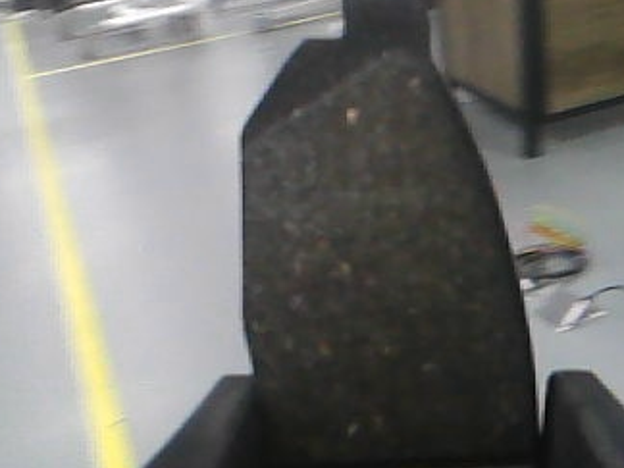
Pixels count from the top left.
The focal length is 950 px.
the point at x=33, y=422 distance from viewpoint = 199.1 cm.
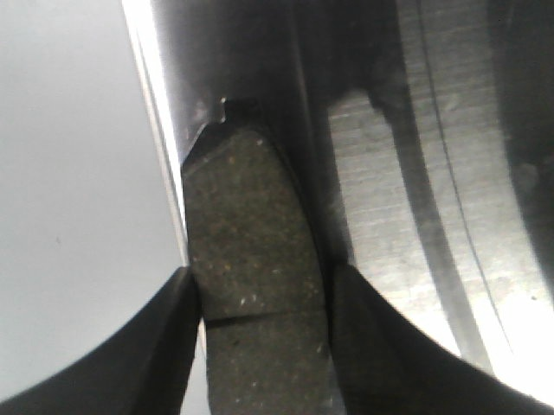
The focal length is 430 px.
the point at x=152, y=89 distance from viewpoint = 12.4 cm.
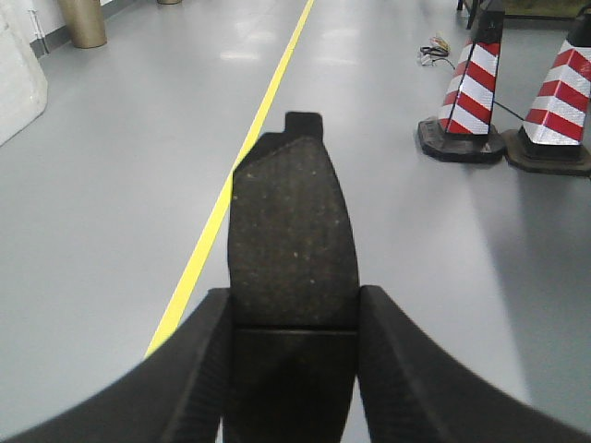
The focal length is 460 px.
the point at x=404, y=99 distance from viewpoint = 260.3 cm.
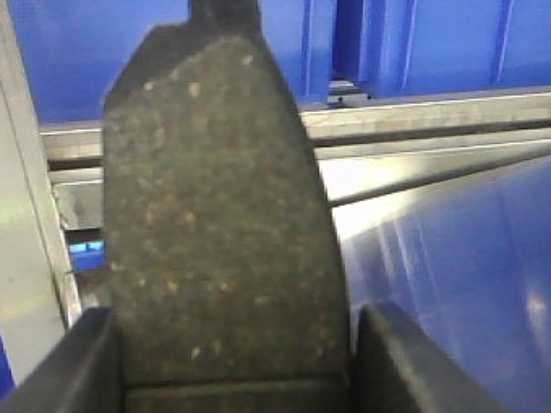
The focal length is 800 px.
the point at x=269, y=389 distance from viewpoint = 11.3 cm.
